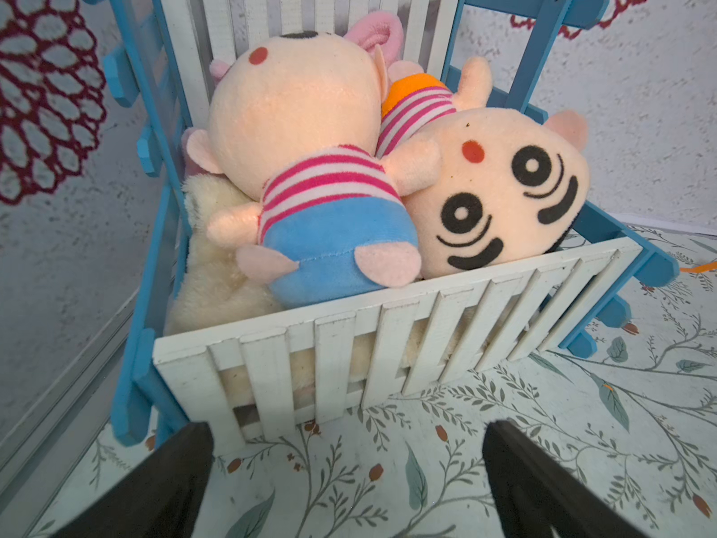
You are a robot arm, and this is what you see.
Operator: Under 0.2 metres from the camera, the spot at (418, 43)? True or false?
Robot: False.
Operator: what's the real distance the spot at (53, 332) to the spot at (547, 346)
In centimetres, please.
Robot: Around 41.6 centimetres.
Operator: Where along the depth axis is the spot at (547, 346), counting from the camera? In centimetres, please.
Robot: Approximately 24.1 centimetres.
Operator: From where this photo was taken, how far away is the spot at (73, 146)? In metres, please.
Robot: Maybe 0.271 metres.
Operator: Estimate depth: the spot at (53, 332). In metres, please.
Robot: Around 0.261 metres.
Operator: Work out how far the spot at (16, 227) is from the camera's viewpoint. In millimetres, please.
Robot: It's roughly 237 millimetres from the lens.
